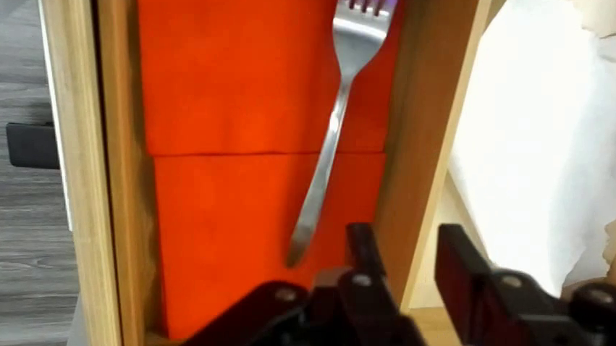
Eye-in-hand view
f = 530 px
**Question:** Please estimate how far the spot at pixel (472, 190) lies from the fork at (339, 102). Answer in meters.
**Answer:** roughly 0.108m

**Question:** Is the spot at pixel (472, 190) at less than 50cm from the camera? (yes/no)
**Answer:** yes

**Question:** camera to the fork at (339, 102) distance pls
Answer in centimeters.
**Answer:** roughly 28.3cm

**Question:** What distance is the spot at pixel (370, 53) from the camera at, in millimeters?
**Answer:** roughly 272mm

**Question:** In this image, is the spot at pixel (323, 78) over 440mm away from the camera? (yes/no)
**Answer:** no

